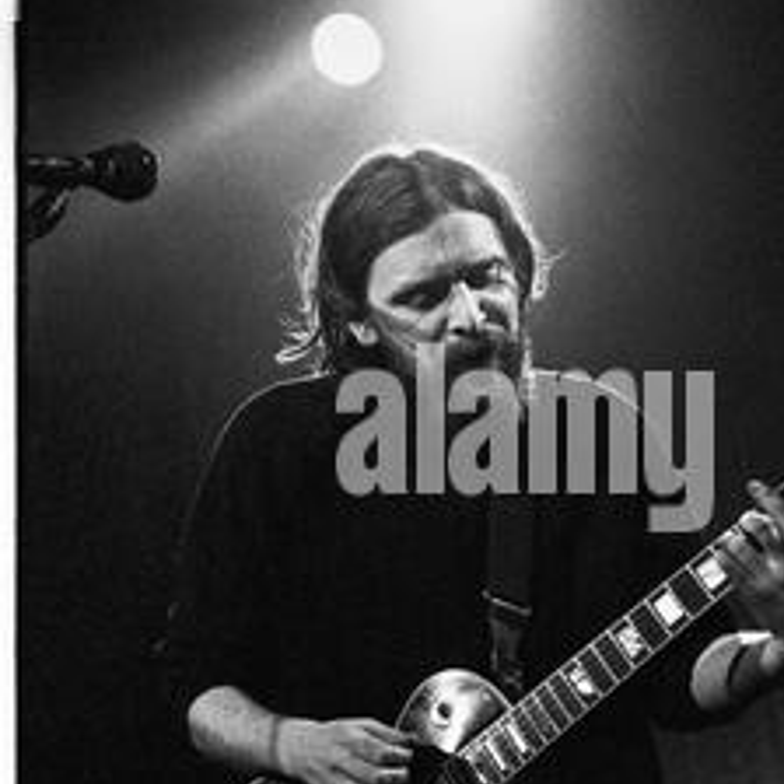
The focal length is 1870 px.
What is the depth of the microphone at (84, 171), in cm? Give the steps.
Edge pixels: (25, 187), (158, 168)
True span across the view ~ 18.0 cm
Span in the image = sqrt((158 - 25)**2 + (187 - 168)**2) = 134 px
Depth = focal length * true span / span in the image = 1870 * 18.0 / 134 = 251.2 cm
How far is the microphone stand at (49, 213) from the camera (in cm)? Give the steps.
Edge pixels: (34, 188), (34, 244)
True span across the view ~ 8.1 cm
Span in the image = 244 - 188 = 56 px
Depth = focal length * true span / span in the image = 1870 * 8.1 / 56 = 270.5 cm
